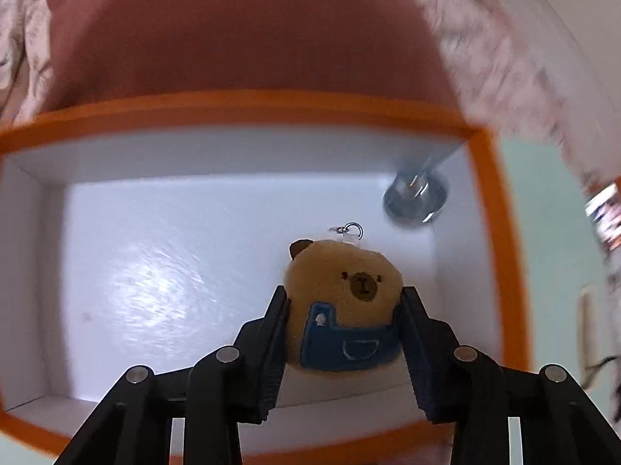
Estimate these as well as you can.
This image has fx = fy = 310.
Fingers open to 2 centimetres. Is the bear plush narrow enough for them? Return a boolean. False
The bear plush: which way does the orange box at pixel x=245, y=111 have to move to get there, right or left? Right.
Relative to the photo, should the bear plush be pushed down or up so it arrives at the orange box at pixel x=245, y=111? Up.
